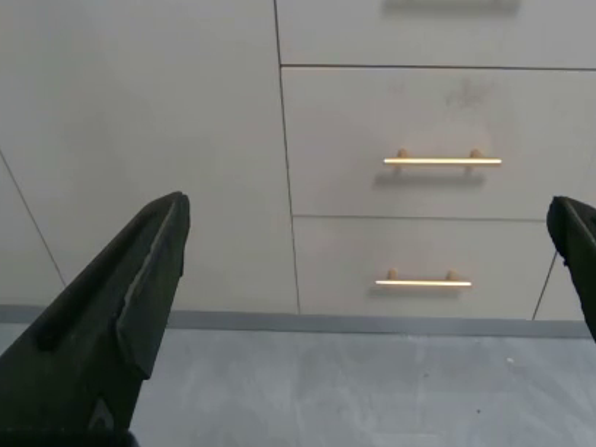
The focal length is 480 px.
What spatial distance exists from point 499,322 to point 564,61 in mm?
491

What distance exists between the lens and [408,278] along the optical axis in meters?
0.75

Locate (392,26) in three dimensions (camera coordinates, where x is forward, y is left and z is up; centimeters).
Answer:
(52.8, -10.7, 22.1)

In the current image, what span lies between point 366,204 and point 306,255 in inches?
5.31

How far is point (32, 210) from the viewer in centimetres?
75.3

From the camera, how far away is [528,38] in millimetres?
520

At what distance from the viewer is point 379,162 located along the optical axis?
63.1 centimetres

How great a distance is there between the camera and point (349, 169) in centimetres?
64.3

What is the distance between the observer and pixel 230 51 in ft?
1.86

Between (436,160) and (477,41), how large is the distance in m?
0.15

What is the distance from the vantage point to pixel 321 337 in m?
0.89

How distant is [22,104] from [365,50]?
0.44m

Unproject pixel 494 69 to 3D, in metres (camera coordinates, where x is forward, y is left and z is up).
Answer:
(0.544, -0.232, 0.182)

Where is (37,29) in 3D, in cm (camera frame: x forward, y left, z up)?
(57.7, 30.0, 22.5)

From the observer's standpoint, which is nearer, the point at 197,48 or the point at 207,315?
the point at 197,48

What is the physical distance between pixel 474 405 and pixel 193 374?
1.587 feet

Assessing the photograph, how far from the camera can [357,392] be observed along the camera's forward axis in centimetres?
80.2

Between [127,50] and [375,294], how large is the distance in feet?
1.65

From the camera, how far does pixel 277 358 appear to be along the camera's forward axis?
0.87 m

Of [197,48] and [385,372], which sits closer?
[197,48]

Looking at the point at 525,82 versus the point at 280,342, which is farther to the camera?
the point at 280,342
